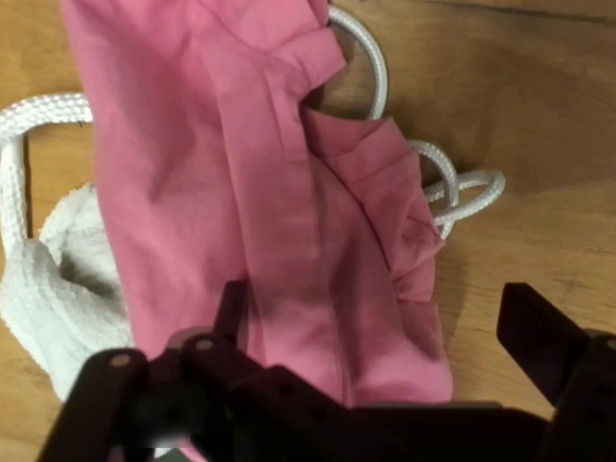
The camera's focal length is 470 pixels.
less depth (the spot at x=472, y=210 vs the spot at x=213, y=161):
The spot at x=213, y=161.
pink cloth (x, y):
x=182, y=161
